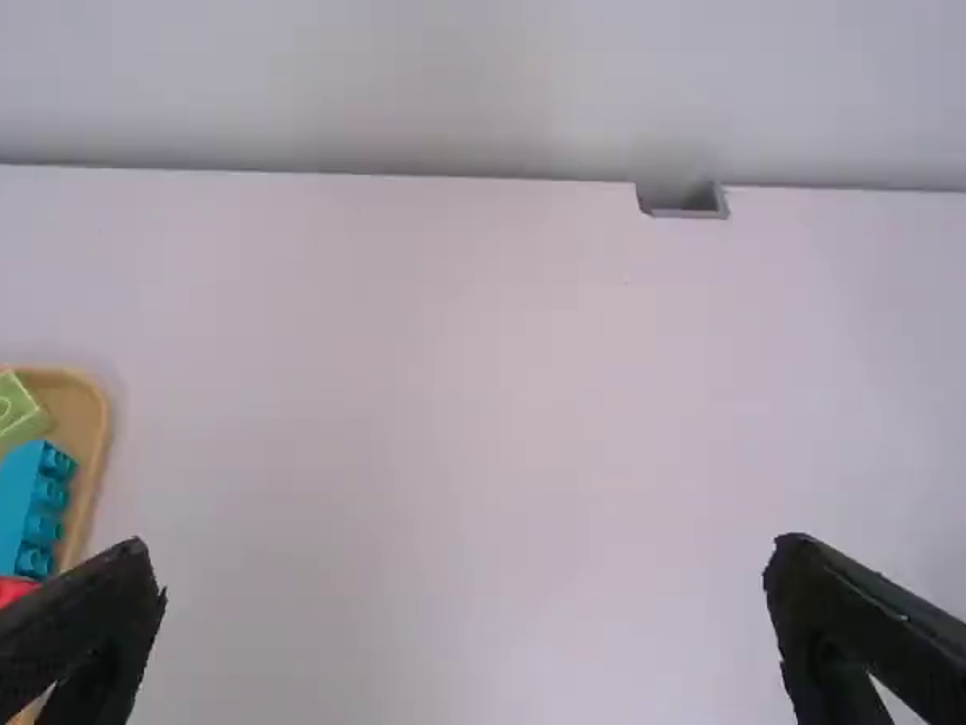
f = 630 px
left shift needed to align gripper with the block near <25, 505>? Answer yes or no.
yes
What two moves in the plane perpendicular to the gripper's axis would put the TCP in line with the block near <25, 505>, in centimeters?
left 20.3 centimeters, down 12.3 centimeters
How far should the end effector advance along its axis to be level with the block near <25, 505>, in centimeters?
15.7 centimeters
